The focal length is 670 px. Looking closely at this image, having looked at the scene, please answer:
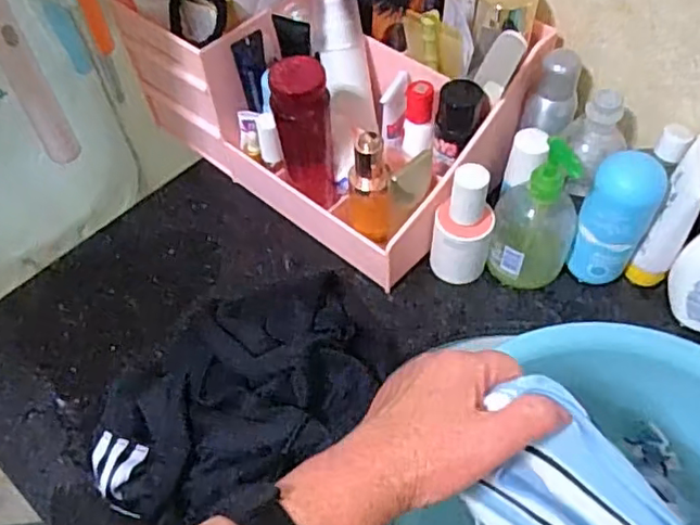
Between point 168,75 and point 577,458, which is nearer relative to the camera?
point 577,458

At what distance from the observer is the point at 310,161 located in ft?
1.920

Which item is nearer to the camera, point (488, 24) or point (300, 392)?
point (300, 392)

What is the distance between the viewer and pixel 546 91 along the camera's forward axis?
0.575 meters

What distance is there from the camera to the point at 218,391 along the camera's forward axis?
1.588 feet

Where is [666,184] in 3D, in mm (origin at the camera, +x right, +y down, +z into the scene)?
(253, -62, 533)

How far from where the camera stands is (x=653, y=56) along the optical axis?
1.762ft

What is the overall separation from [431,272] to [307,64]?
221mm

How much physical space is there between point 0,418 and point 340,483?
1.238ft

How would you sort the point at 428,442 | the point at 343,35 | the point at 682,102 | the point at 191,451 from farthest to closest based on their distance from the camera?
the point at 343,35
the point at 682,102
the point at 191,451
the point at 428,442

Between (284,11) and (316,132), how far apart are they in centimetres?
13.1

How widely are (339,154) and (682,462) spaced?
40.9cm

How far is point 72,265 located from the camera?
24.71 inches

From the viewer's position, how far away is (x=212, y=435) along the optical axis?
0.472 m

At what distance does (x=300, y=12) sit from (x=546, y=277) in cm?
32.9

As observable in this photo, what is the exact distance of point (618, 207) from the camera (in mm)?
522

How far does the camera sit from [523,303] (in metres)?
0.607

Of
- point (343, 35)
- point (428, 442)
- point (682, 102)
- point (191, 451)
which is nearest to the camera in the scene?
point (428, 442)

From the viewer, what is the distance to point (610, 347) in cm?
56.9

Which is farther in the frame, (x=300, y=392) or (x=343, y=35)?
(x=343, y=35)

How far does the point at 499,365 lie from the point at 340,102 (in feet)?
1.099

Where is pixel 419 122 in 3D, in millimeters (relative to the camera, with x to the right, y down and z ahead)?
(61, -122, 581)

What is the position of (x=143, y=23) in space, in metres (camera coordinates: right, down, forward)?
(-0.194, -0.225, 0.627)
